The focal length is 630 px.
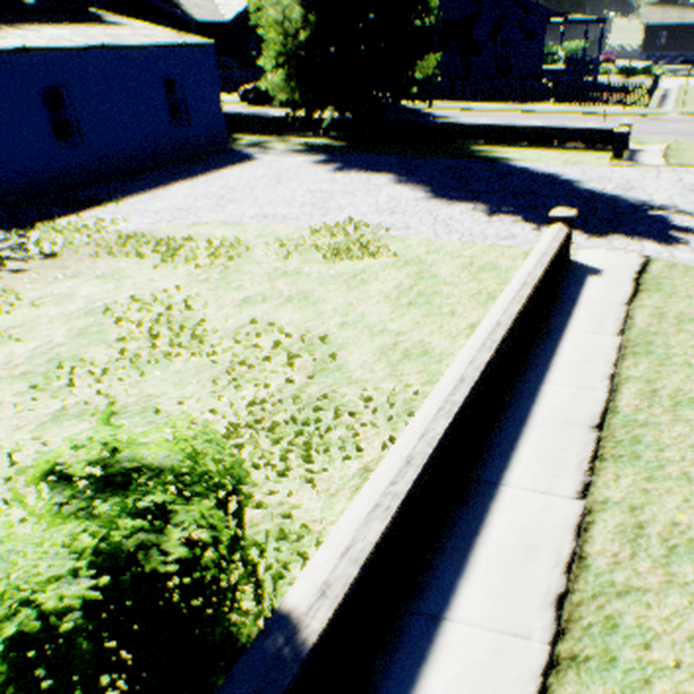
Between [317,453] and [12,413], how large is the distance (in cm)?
390

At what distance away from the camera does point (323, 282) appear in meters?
12.0

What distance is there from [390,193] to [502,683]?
1603 cm

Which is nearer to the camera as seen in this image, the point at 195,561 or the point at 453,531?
the point at 195,561

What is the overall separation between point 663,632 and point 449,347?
5473mm

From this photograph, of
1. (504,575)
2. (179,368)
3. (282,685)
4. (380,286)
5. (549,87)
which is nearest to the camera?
(282,685)

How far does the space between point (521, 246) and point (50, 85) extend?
47.3ft

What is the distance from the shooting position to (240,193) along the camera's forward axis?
19.2m

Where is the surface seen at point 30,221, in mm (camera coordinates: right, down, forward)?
(-7426, -2841, 17185)

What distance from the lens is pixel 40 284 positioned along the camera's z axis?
1270cm

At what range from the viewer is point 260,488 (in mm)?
6359

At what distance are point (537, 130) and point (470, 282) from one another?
15.9 m

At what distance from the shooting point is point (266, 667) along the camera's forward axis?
340cm

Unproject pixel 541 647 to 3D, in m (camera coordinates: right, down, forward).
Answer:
(1.39, 2.15, 4.10)

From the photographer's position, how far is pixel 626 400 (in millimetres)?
7134

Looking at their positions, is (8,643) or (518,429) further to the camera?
(518,429)

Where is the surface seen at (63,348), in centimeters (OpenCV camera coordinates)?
(-398, 12, 991)

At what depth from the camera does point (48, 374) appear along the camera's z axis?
360 inches

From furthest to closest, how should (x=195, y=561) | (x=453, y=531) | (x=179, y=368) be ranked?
1. (x=179, y=368)
2. (x=453, y=531)
3. (x=195, y=561)

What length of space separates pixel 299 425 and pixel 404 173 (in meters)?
15.3

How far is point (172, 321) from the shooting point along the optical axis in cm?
1050

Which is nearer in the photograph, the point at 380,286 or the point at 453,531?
the point at 453,531

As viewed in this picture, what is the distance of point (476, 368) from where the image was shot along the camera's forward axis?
21.8 ft
